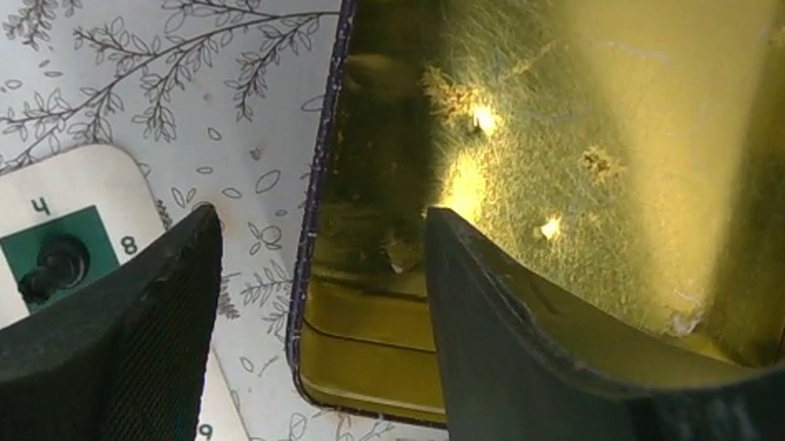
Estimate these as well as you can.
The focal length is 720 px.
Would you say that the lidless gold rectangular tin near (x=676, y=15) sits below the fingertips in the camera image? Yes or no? no
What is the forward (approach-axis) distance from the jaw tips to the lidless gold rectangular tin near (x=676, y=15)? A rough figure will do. approx. 97 mm
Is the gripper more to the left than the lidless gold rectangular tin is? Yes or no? yes
